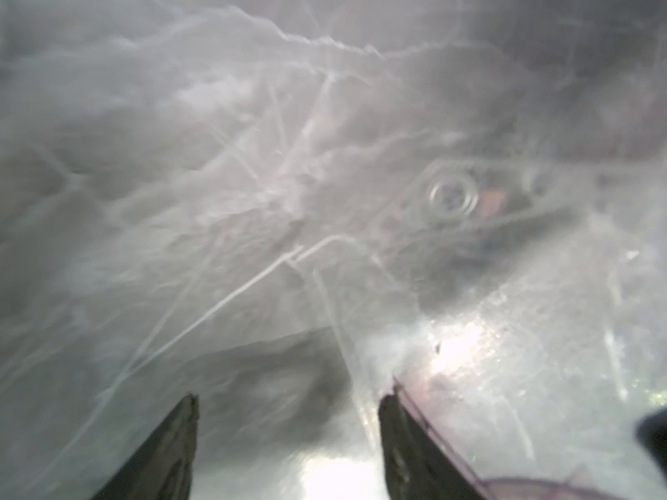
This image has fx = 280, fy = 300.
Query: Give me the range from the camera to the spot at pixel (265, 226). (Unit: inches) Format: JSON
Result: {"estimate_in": 4.5}
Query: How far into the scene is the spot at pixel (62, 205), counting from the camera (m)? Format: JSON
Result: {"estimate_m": 0.100}
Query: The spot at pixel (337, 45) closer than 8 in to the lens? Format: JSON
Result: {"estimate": true}
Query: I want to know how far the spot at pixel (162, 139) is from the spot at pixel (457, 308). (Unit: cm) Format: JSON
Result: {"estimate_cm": 14.2}
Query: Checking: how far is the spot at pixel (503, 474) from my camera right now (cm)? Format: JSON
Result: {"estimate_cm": 12.5}
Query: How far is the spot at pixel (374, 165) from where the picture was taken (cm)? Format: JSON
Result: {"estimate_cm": 12.5}
